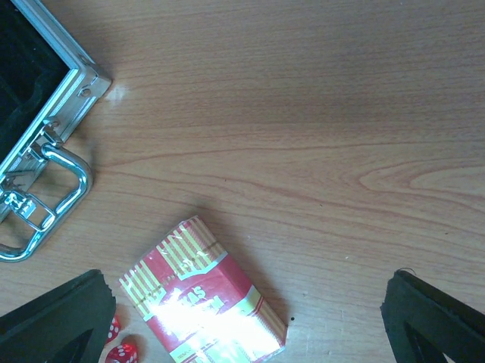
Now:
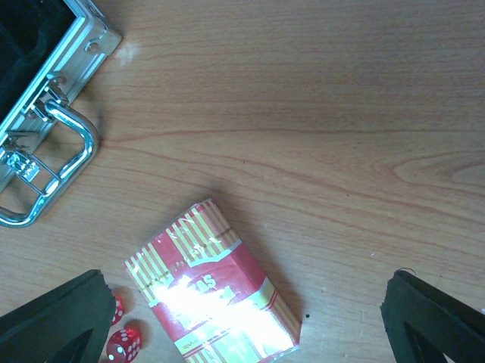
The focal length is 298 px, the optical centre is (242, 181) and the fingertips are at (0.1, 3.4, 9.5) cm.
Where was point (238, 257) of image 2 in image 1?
[225, 268]
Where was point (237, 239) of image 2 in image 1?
[223, 251]
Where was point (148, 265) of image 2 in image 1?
[142, 281]
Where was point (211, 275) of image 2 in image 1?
[200, 286]
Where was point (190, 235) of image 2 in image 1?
[179, 250]
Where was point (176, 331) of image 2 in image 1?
[171, 342]
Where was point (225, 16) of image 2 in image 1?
[201, 48]
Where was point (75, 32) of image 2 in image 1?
[69, 81]
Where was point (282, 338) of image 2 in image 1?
[269, 341]
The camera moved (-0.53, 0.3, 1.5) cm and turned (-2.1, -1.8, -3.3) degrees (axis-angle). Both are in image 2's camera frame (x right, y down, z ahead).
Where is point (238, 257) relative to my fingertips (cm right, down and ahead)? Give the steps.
Same point in image 1: (225, 268)
Lens distortion: small
Corrected for the turn = (225, 268) rotated by (2.1, 1.8, 3.3) degrees = (230, 255)
Parallax in x = 230 − 238 = -8 px, too small to triangulate
Depth ≈ 15.7 cm
Right of the camera = (x − centre x) × depth / focal length = (238 − 242) × 15.7 / 298 = -0.2 cm
Down from the camera = (y − centre y) × depth / focal length = (257 − 181) × 15.7 / 298 = 4.0 cm
Offset = (right, down, depth) − fingertips = (-0.2, 4.0, 15.7) − (0.1, 3.4, 9.5) = (-0.3, 0.6, 6.2) cm
Is that point where the fingertips would close? no
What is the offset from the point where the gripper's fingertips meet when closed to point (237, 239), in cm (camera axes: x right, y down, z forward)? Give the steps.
Same point in image 1: (223, 251)
Lens distortion: small
Corrected for the turn = (223, 251) rotated by (2.1, 1.8, 3.3) degrees = (229, 239)
Parallax in x = 229 − 237 = -8 px, too small to triangulate
Depth ≈ 16.9 cm
Right of the camera = (x − centre x) × depth / focal length = (237 − 242) × 16.9 / 298 = -0.3 cm
Down from the camera = (y − centre y) × depth / focal length = (239 − 181) × 16.9 / 298 = 3.3 cm
Offset = (right, down, depth) − fingertips = (-0.3, 3.3, 16.9) − (0.1, 3.4, 9.5) = (-0.4, -0.1, 7.4) cm
Is that point where the fingertips would close? no
